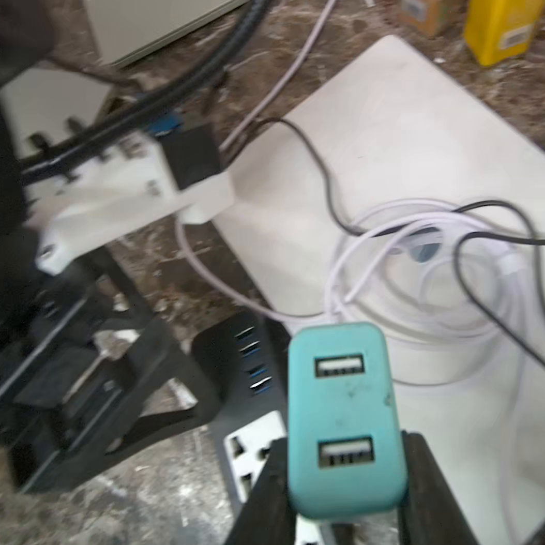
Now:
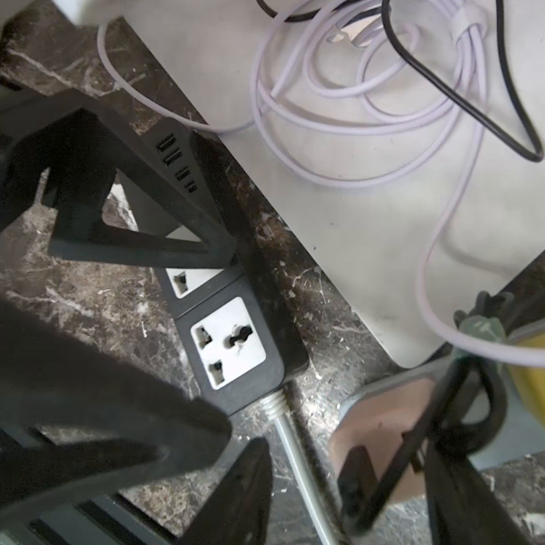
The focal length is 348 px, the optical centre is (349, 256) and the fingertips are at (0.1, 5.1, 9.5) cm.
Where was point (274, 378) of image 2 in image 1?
out of view
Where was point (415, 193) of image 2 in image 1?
[472, 402]
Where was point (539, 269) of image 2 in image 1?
out of view
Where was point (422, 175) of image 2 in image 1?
[476, 385]
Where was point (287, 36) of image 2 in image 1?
[356, 247]
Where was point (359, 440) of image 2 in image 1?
out of view
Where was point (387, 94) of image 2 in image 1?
[445, 311]
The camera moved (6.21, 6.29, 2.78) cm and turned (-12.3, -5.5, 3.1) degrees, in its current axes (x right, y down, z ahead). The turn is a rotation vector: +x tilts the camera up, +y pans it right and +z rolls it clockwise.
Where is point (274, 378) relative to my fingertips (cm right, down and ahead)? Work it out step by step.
Match in image 1: out of view, so can't triangulate
Depth by eye ~ 17.2 cm
Right of the camera ~ -3.7 cm
Down from the camera ~ 5.6 cm
From the fingertips = (right, down, depth) - fingertips = (-3.7, 5.6, 17.2) - (0.1, 5.1, 9.5) = (-3.8, 0.5, 7.7) cm
Between the fingers? no
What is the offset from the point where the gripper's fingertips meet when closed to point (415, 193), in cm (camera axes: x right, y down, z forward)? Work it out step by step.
Match in image 1: (472, 402)
Lens distortion: small, but non-square pixels can throw off triangulation
Depth by eye ~ 18.2 cm
Right of the camera ~ 3.4 cm
Down from the camera ~ -3.1 cm
From the fingertips = (right, down, depth) - fingertips = (3.4, -3.1, 18.2) - (0.1, 5.1, 9.5) = (3.3, -8.2, 8.7) cm
Between the fingers? no
